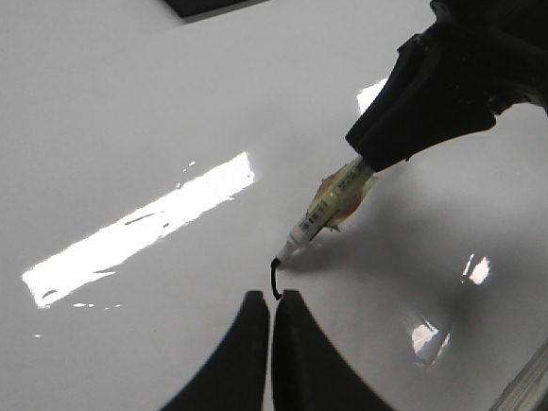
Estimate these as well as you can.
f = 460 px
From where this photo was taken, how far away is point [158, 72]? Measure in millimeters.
376
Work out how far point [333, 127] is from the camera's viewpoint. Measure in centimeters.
40.0
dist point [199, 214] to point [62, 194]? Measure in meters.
0.086
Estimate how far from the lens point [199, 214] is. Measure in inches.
12.4
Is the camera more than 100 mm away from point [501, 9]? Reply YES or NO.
YES
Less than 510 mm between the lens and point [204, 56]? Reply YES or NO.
YES
